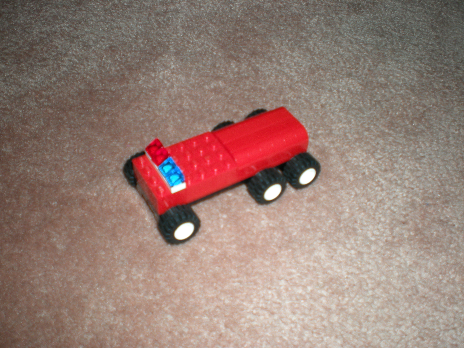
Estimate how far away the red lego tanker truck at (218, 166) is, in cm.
29.2
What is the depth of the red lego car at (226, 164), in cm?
29.2
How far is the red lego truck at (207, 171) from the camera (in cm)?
29.2
